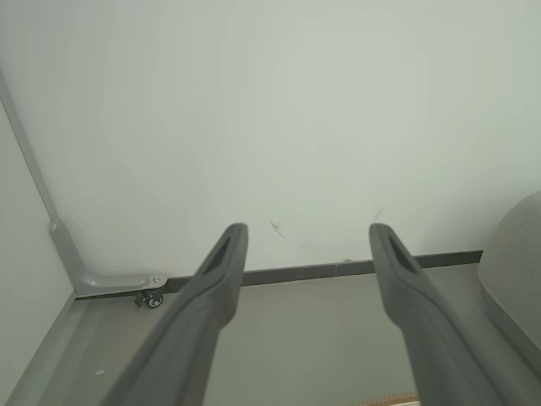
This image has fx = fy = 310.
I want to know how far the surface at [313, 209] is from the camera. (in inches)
31.2 in.

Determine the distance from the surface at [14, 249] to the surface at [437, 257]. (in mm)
1020 mm.

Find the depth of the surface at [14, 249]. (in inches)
25.5 in.

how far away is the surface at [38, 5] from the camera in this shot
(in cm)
57.9 cm.

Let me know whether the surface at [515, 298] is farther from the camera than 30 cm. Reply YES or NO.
YES.

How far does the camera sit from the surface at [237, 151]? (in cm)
71.5 cm.

